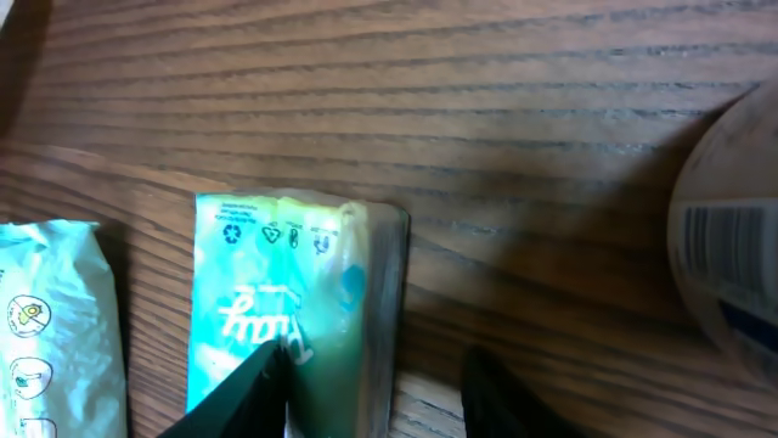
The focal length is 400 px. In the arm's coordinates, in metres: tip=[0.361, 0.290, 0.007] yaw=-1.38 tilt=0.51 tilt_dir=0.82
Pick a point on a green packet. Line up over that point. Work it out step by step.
Green packet: pixel (291, 304)
Going straight down, the gripper lands at: (384, 362)
Offset right in the picture ≈ -0.016 m
Offset up in the picture ≈ 0.016 m
Picture right, in the arm's axes = (cos(yaw), sin(yaw)) = (cos(-1.38), sin(-1.38)) = (0.190, -0.982)
Picture up, in the arm's axes = (-sin(yaw), cos(yaw)) = (0.982, 0.190)
Move = offset right × picture right + offset up × picture up = -0.016 × (0.190, -0.982) + 0.016 × (0.982, 0.190) = (0.013, 0.019) m
New position = tip + move = (0.361, 0.290) + (0.013, 0.019) = (0.374, 0.309) m
Length of the move = √(0.013² + 0.019²) = 0.023 m
Lined up before the move (within 0.02 m)? 0.023 ≥ 0.02, so no
